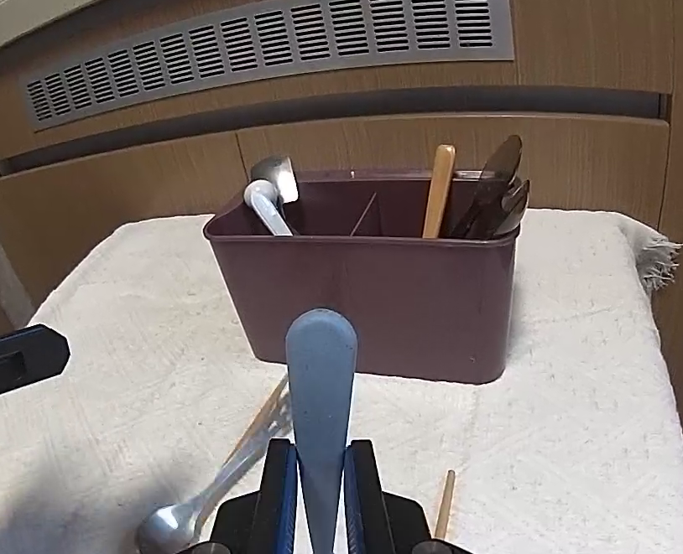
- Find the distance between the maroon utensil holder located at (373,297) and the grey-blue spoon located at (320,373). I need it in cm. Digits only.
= 20
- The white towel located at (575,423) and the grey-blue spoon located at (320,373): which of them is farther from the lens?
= white towel
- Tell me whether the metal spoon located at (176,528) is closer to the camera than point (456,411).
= Yes.
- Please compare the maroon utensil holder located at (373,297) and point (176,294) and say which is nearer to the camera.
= maroon utensil holder located at (373,297)
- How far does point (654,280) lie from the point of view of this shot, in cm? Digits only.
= 48
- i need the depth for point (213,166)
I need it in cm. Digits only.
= 56
